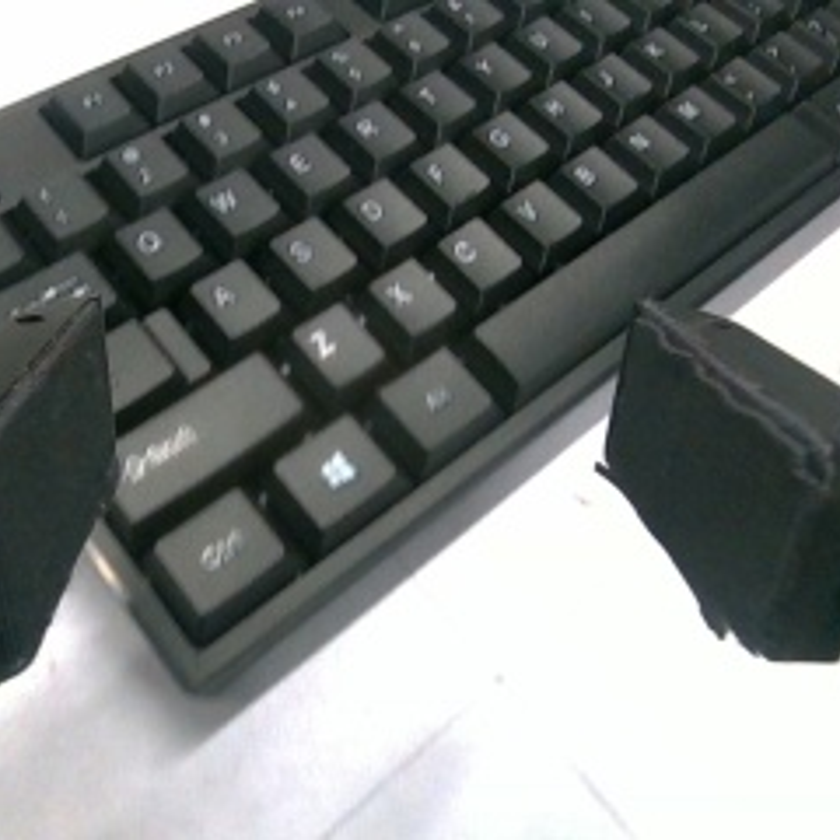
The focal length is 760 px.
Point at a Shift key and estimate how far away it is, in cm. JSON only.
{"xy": [190, 449], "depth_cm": 13.0}
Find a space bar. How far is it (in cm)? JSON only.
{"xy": [551, 327], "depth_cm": 15.0}
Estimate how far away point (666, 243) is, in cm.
16.3
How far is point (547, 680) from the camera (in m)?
0.134
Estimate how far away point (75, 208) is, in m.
0.151
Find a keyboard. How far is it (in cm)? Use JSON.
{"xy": [365, 197], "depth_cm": 15.8}
